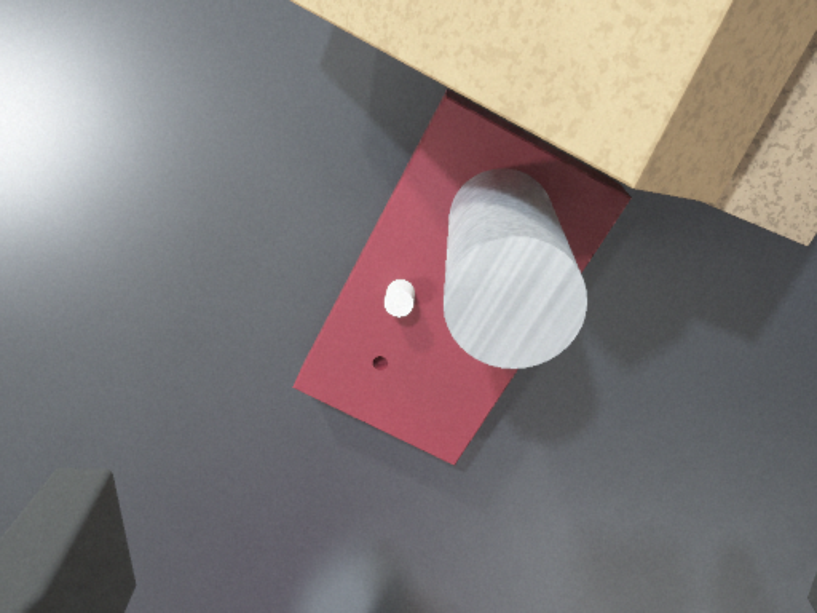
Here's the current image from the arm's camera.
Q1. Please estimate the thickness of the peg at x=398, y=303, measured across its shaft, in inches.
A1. approx. 0.3 inches

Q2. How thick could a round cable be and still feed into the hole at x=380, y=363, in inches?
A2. approx. 0.2 inches

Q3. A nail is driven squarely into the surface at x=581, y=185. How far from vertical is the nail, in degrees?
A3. approx. 0 deg

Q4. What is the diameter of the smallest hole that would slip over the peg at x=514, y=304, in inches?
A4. approx. 1.1 inches

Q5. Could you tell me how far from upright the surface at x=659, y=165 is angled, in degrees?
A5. approx. 43 deg

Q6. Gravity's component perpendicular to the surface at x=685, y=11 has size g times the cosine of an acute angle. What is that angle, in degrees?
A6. approx. 43 deg

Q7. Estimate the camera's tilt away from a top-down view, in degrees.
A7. approx. 23 deg

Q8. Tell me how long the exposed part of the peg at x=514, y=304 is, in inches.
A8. approx. 2.3 inches

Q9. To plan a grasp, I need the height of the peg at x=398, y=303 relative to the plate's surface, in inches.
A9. approx. 0.3 inches

